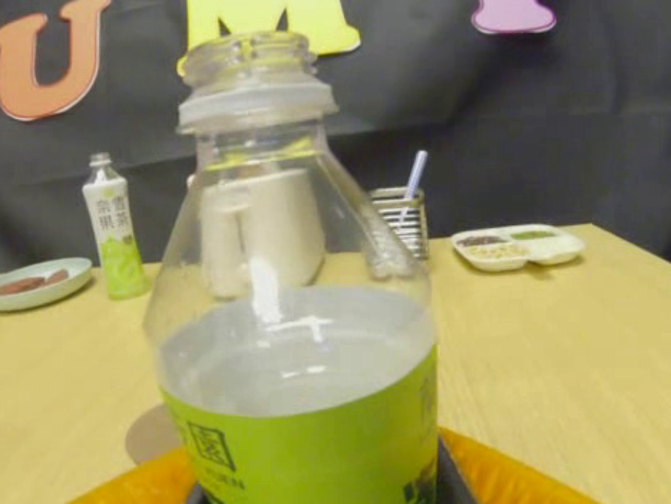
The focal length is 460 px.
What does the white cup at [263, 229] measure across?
2.4 centimeters
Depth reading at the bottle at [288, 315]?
8.6 centimeters
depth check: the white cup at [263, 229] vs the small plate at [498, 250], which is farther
the small plate
